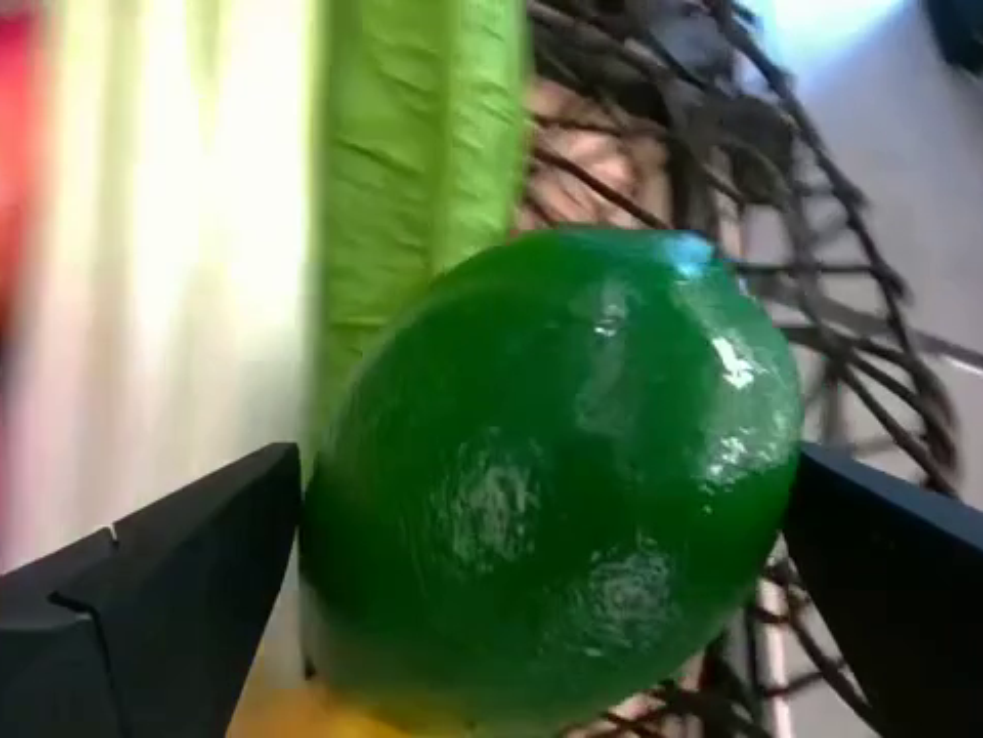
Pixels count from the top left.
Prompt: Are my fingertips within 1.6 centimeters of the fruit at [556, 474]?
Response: no

